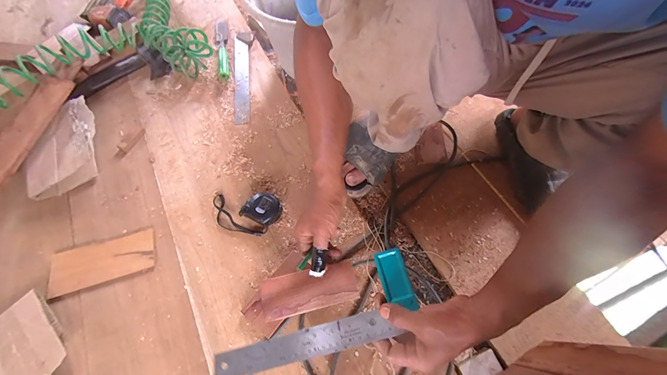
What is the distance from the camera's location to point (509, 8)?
0.250 meters

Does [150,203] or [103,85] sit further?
[103,85]

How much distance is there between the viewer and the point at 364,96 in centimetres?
26.9

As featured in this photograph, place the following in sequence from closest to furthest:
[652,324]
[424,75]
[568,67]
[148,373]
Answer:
[424,75] < [568,67] < [148,373] < [652,324]

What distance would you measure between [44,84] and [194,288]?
1.777 feet

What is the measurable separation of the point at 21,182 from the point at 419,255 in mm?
779

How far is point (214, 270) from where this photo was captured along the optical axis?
0.522 meters

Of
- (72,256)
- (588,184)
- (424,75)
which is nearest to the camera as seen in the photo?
(424,75)

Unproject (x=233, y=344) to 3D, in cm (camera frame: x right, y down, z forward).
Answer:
(-16.3, 25.6, 47.0)

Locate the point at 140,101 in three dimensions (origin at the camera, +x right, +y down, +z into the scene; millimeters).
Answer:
(-471, -210, 699)

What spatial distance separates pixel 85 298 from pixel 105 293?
0.032m

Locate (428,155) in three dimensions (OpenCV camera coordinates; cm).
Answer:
(19.7, -6.6, 59.6)

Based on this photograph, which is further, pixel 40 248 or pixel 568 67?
pixel 40 248

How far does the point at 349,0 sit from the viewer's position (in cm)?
20.7

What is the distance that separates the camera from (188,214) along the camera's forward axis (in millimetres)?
570

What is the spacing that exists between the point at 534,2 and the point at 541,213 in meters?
0.231

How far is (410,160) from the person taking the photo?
23.54 inches

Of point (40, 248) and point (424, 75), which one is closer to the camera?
point (424, 75)

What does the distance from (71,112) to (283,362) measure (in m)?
0.677

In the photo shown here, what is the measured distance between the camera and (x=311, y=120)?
0.418 meters

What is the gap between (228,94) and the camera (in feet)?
2.306

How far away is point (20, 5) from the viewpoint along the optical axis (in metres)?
0.835

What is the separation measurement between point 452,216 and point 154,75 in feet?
2.557
